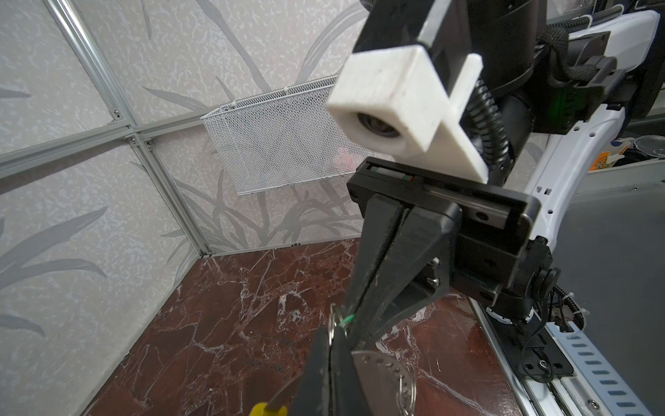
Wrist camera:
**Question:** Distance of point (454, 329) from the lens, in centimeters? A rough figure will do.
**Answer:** 39 cm

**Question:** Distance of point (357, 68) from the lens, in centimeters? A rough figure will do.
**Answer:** 8 cm

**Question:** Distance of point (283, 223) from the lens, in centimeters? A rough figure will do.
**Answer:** 74 cm

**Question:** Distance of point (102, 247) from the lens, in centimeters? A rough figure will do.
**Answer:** 52 cm

